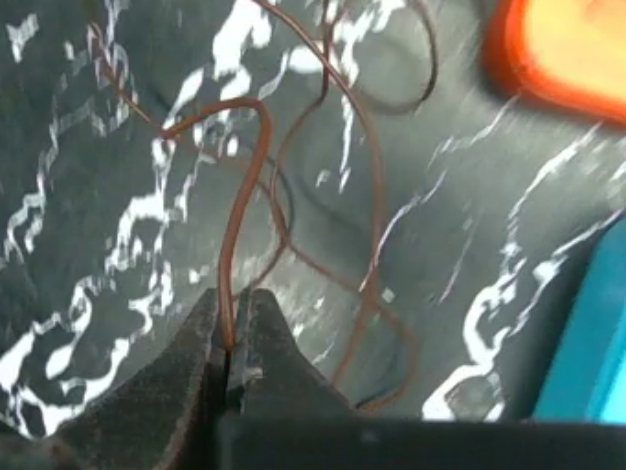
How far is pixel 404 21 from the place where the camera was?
28.4 cm

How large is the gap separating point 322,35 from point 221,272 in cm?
9.3

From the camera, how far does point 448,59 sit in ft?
0.93

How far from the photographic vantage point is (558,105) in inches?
11.12

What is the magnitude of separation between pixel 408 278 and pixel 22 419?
0.16 meters

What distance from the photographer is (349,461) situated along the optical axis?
0.03 metres

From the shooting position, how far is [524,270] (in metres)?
0.29

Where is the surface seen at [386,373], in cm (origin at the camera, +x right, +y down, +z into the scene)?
(2.7, 5.2, 30.2)

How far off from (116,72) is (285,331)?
0.21 metres

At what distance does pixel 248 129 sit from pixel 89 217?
7.1 centimetres

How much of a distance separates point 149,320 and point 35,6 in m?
0.13

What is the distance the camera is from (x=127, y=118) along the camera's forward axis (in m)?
0.30

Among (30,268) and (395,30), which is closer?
(395,30)

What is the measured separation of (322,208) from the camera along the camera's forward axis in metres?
0.30

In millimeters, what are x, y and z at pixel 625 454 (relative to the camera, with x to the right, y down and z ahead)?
(13, 9, 34)

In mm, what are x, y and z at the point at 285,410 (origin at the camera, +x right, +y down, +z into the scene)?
(-3, 19, 85)

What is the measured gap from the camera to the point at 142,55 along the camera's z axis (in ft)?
0.96

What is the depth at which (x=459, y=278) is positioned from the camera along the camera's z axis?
0.967 feet

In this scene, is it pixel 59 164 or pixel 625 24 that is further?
pixel 59 164

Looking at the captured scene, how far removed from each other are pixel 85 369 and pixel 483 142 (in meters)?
0.18
